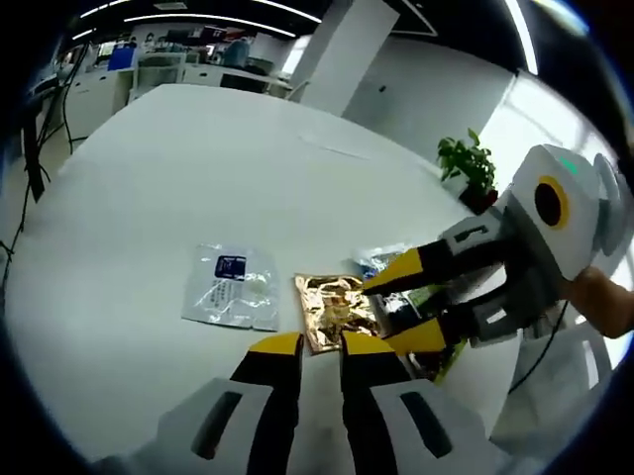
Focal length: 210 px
distant one of pixel [359, 79], pixel [238, 270] - pixel [359, 79]
pixel [219, 293] depth (from camera) - 13 centimeters
farthest of pixel [253, 318] and pixel [432, 168] - pixel [432, 168]
pixel [166, 324] z-depth - 9 centimeters
pixel [177, 120] z-depth - 28 centimeters
